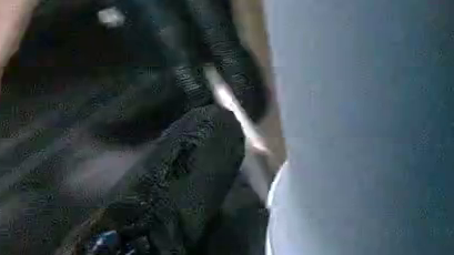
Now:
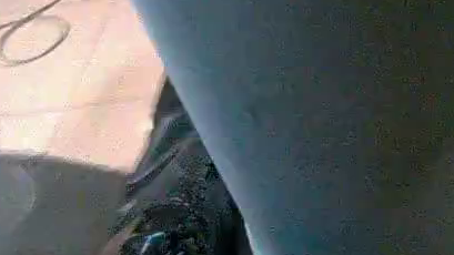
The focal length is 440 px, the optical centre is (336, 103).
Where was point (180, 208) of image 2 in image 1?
on the gripper
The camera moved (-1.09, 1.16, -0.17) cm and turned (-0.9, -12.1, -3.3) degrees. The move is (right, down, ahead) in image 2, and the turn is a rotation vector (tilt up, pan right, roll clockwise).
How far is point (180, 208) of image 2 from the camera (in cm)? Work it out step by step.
In image 1: it moves with the camera, so can't triangulate
Estimated depth ≈ 7.0 cm
